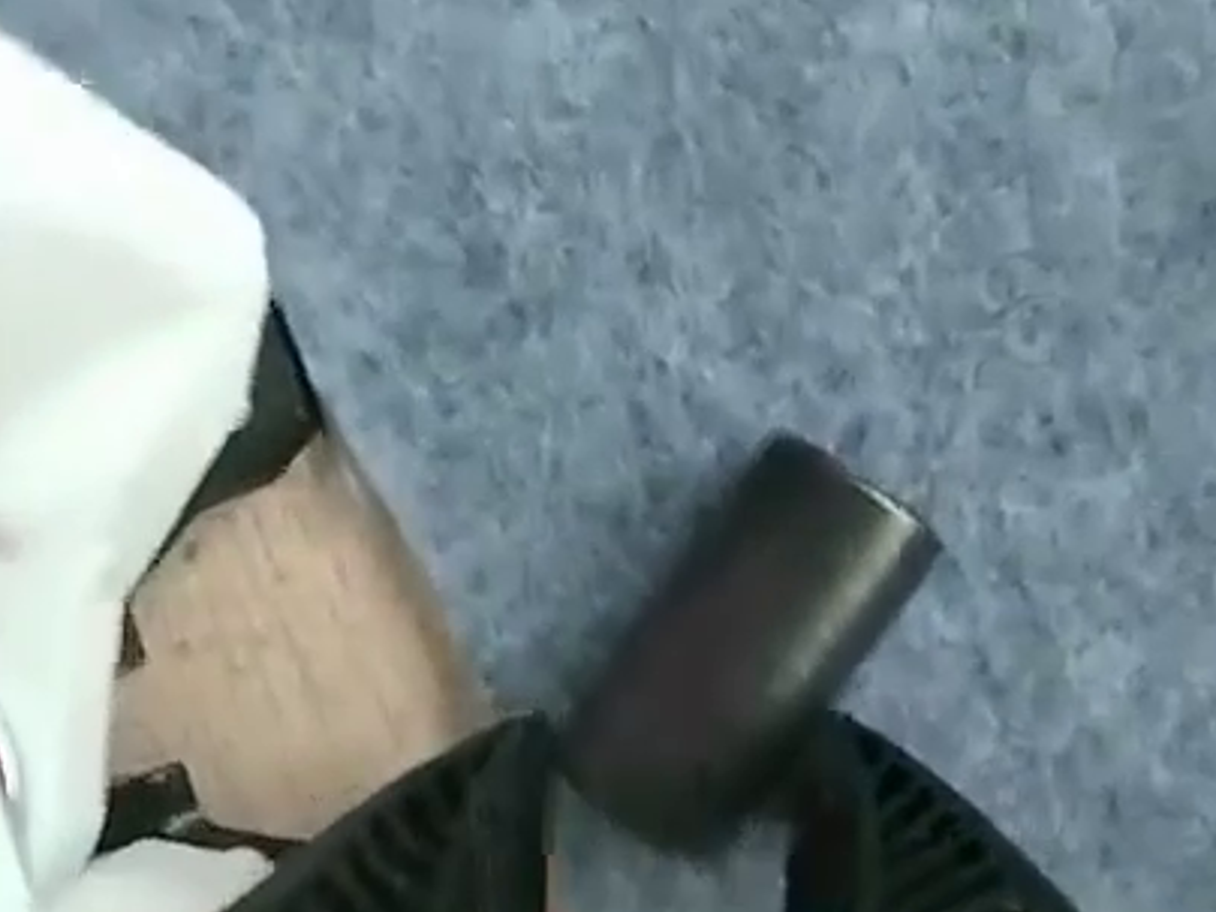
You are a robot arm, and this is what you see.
- the held sleeve grasp width: 0.019 m
- max dimension of the held sleeve: 0.038 m
